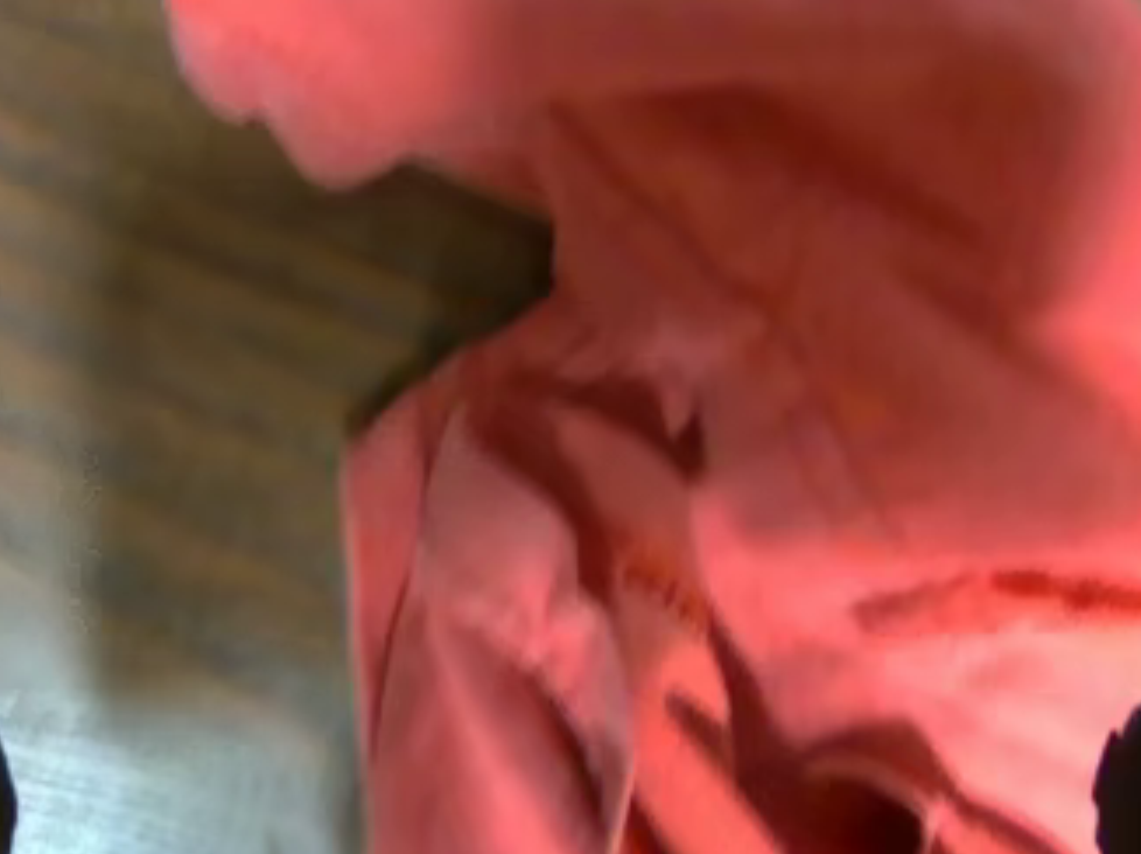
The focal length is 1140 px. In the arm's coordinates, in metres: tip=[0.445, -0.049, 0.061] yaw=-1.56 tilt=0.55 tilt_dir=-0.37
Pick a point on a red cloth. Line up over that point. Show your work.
Red cloth: pixel (974, 442)
Where the gripper would land: (461, 658)
Gap right in the image: about 0.069 m
Gap up in the image: about 0.027 m
Image right, in the arm's axes = (cos(yaw), sin(yaw)) = (cos(-1.56), sin(-1.56)) = (0.011, -1.000)
Image up, in the arm's axes = (-sin(yaw), cos(yaw)) = (1.000, 0.011)
Move = gap right * image right + gap up * image up = 0.069 * (0.011, -1.000) + 0.027 * (1.000, 0.011) = (0.028, -0.069) m
Target = tip + move = (0.445, -0.049) + (0.028, -0.069) = (0.473, -0.118) m
Distance to move = sqrt(0.028^2 + (-0.069)^2) = 0.074 m
Lined up before the move (within 0.02 m)? 0.074 >= 0.02, so no
